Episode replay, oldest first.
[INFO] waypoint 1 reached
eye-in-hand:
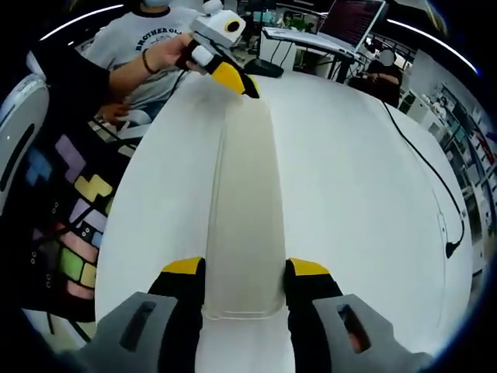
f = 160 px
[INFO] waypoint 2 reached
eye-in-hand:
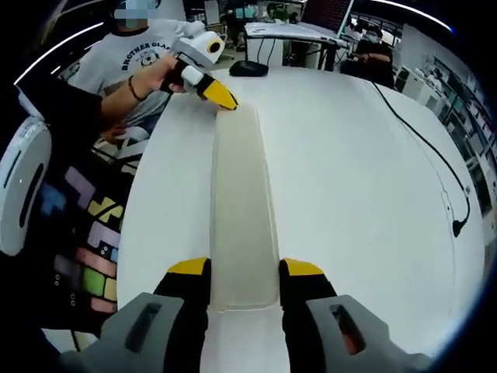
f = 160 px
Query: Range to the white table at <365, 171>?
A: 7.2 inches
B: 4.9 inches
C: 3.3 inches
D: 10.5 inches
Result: A
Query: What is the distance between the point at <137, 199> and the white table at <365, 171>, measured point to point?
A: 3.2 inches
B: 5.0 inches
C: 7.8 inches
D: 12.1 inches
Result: D
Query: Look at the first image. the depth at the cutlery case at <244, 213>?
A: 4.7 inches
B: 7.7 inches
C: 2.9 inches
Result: A
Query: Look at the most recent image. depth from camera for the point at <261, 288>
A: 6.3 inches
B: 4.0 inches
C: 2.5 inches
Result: B
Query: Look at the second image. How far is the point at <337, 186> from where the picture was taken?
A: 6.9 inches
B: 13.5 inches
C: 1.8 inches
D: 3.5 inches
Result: A
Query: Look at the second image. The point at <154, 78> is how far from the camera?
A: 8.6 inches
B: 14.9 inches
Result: A
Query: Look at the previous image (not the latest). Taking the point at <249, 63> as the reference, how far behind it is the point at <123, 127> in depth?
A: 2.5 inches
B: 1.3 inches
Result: A
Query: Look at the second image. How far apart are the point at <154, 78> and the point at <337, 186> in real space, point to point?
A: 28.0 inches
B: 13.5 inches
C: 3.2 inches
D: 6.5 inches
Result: B
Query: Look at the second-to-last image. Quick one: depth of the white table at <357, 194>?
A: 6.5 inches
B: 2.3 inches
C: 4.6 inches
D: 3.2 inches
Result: A
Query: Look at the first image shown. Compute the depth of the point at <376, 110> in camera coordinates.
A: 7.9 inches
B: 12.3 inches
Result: B
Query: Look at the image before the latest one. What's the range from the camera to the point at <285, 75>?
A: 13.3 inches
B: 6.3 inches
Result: A
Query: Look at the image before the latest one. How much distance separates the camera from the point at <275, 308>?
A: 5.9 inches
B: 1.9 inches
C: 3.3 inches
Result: C
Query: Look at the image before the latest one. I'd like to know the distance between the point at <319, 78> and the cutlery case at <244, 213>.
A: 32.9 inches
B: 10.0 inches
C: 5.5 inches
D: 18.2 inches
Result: D
